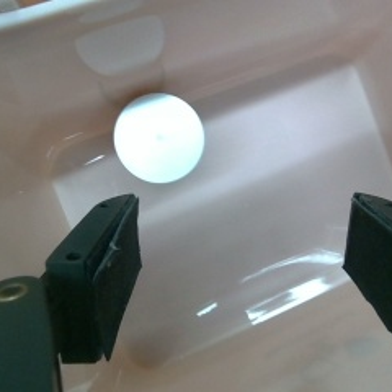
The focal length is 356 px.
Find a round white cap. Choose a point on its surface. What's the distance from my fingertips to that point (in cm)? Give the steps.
Where the fingertips would meet: pixel (239, 219), depth: about 11.4 cm
Round white cap: pixel (159, 137), depth: about 15.9 cm
Forward = object depth - fingertip depth = 15.9 - 11.4 = 4.5 cm
Right of the fingertips: about -3.2 cm
Down from the fingertips: about -3.4 cm
Total distance = sqrt(forward^2 + right^2 + down^2) = sqrt(4.5^2 + (-3.2)^2 + (-3.4)^2) = 6.5 cm
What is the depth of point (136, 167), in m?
0.16
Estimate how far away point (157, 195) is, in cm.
21.3
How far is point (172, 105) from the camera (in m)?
0.16
